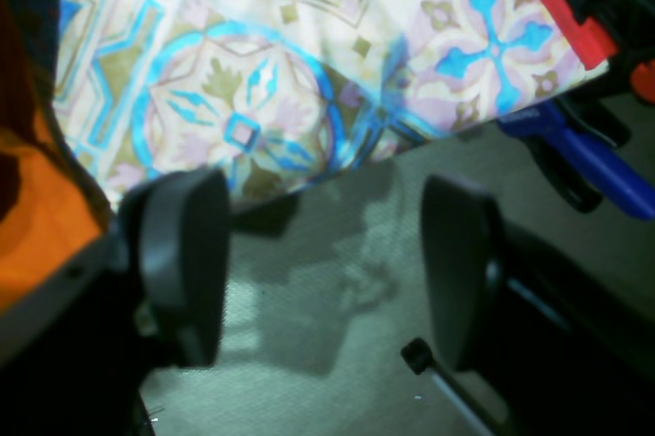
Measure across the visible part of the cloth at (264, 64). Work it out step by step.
Real span ≈ 23.8 cm
Edge pixels: (38, 64), (581, 64)
Apparent span = 581 − 38 = 543 px
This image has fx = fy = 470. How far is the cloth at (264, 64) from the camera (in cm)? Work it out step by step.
Depth = focal length × real span ÷ apparent span = 470 × 23.8 ÷ 543 = 20.6 cm
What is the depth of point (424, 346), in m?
1.127
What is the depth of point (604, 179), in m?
0.288
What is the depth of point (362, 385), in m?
1.125
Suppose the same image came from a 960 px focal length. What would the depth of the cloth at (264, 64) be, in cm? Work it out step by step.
Depth = focal length × real span ÷ apparent span = 960 × 23.8 ÷ 543 = 42.1 cm
